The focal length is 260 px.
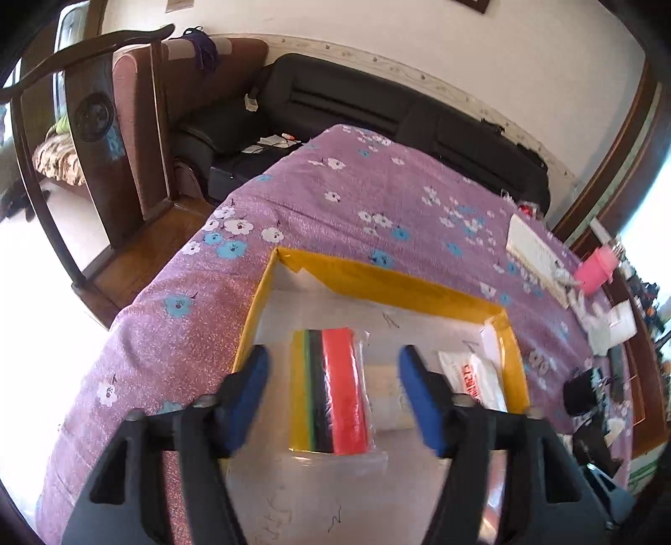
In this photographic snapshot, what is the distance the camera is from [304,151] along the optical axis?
37.2 centimetres

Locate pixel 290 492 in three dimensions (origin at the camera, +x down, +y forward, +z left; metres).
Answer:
(0.128, 0.117, 0.027)

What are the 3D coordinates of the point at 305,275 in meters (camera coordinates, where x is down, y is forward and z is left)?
(-0.005, 0.203, 0.023)

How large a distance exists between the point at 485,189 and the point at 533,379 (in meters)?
0.486

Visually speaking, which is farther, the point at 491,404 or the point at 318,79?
the point at 318,79

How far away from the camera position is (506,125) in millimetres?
1120

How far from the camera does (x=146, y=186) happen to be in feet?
2.841

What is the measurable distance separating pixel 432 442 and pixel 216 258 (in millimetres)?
204

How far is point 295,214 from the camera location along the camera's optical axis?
261mm

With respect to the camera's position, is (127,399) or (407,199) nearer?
(127,399)

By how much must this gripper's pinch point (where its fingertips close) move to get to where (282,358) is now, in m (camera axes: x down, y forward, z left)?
(0.018, 0.041, 0.036)

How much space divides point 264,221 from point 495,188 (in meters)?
1.460

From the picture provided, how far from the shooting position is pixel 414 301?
0.222 meters

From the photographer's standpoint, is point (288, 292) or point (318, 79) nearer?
point (288, 292)

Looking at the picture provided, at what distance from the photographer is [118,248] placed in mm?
470

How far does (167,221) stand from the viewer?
571mm

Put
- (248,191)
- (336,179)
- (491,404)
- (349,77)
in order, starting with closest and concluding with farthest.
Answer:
(491,404), (248,191), (336,179), (349,77)

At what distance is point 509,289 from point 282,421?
348mm

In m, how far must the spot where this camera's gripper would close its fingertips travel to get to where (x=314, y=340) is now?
0.032

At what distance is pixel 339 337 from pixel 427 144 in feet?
4.456

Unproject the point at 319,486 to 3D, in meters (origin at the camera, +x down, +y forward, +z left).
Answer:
(0.127, 0.124, 0.009)

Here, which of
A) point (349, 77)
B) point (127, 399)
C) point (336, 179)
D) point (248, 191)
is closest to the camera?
point (127, 399)

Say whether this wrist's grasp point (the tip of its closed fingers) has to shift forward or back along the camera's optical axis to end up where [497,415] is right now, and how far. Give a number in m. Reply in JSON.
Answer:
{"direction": "back", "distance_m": 0.067}

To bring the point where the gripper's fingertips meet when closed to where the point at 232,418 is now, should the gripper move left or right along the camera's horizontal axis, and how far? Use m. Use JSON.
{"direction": "left", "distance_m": 0.030}

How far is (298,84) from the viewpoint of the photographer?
1.092 m

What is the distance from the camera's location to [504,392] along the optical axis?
188mm

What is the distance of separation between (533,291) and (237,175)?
1.009m
